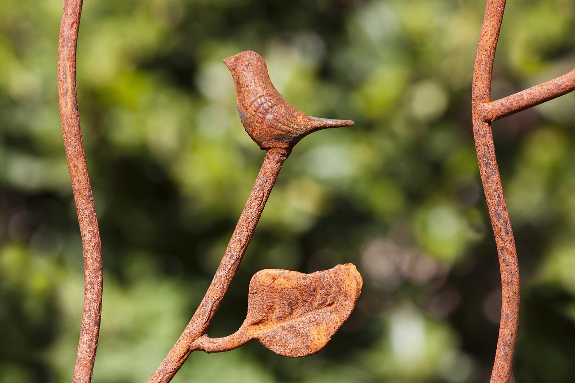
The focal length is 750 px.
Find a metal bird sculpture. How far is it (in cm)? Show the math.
Pixel: (269, 106)
Edges: (223, 59), (301, 139)
Apparent size = √((301 − 223)² + (139 − 59)²) = 112 px
Physical size ≈ 4.9 cm
Depth = focal length × physical size / apparent size = 750 × 4.9 / 112 = 32.8 cm
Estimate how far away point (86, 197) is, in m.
0.344
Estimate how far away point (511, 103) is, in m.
0.322
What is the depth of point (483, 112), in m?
0.328
